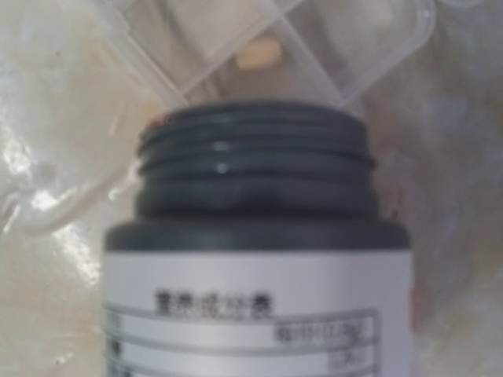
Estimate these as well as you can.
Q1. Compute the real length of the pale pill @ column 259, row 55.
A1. 1.3 cm

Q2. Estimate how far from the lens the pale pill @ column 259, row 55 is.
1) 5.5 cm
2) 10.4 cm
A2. 2) 10.4 cm

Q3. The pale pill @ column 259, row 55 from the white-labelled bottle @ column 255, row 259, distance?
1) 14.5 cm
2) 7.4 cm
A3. 2) 7.4 cm

